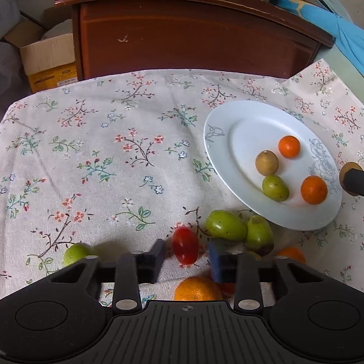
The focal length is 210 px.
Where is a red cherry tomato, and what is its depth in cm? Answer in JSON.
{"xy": [185, 248], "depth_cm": 14.9}
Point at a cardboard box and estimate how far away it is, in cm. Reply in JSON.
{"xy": [47, 61], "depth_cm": 28.7}
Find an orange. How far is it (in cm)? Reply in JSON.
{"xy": [197, 288], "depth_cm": 13.2}
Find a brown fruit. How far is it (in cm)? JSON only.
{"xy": [266, 162], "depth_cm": 20.6}
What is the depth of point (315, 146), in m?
0.270
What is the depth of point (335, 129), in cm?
32.2
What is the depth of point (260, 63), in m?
0.323
